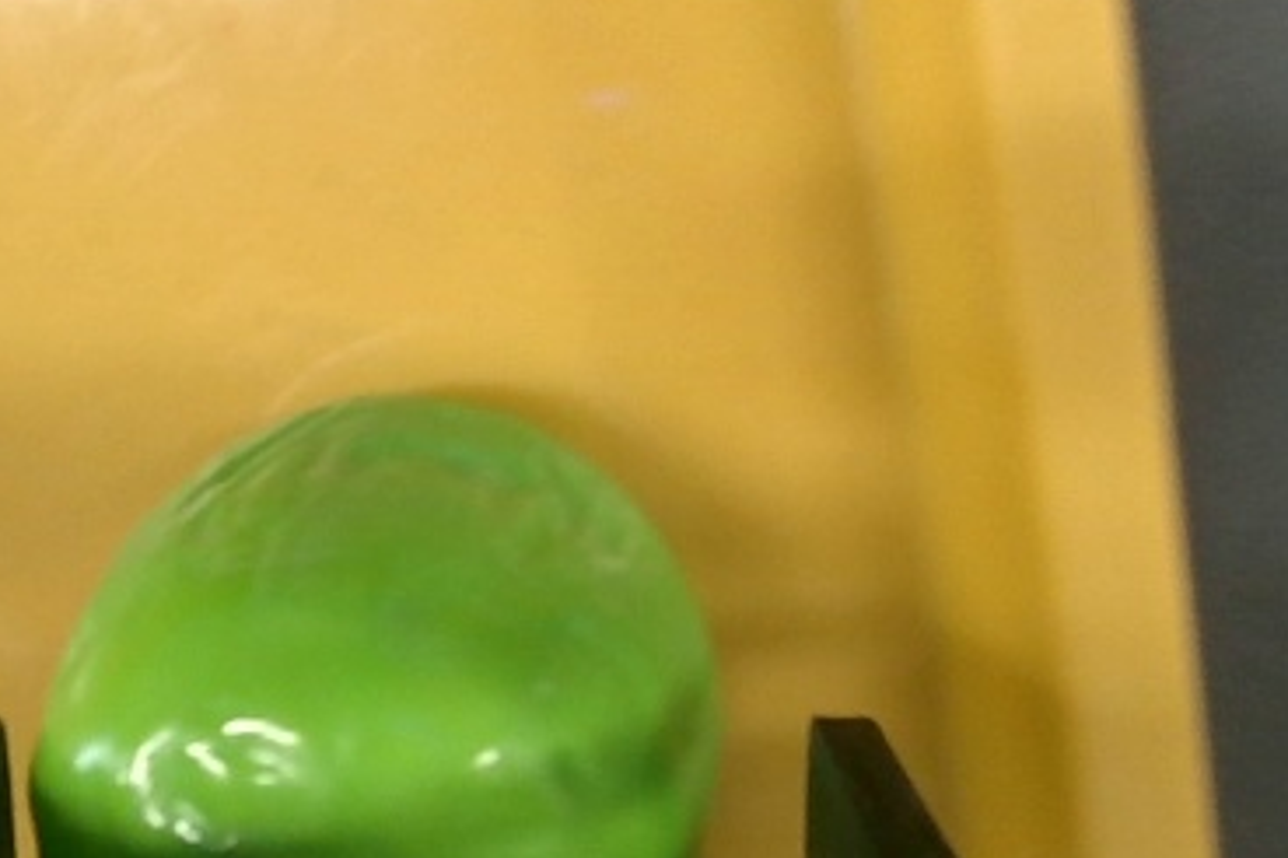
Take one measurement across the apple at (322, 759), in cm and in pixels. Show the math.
True span ≈ 6.6 cm
Edge pixels: (36, 759), (715, 759)
Apparent span = 715 − 36 = 679 px
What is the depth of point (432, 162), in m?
0.178
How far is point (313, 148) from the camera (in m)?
0.180
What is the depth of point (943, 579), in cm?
17.3
